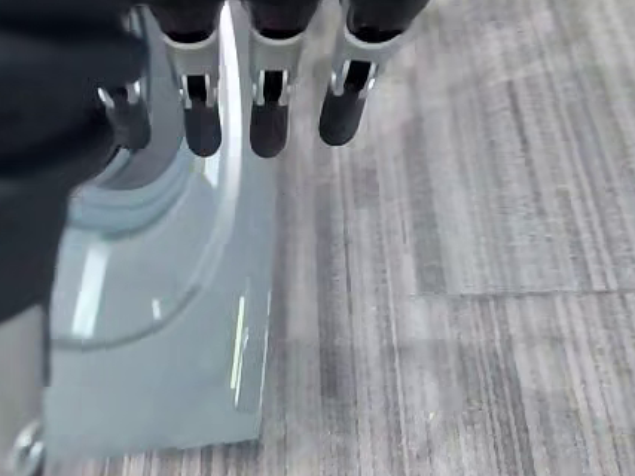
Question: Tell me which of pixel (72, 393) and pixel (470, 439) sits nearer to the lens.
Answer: Pixel (72, 393)

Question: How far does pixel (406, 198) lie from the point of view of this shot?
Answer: Around 58.3 centimeters

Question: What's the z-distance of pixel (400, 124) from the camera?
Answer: Around 62.7 centimeters

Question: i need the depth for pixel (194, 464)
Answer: Around 53.3 centimeters

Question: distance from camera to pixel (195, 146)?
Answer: Around 18.6 centimeters

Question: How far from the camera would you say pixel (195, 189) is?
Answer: Around 37.5 centimeters

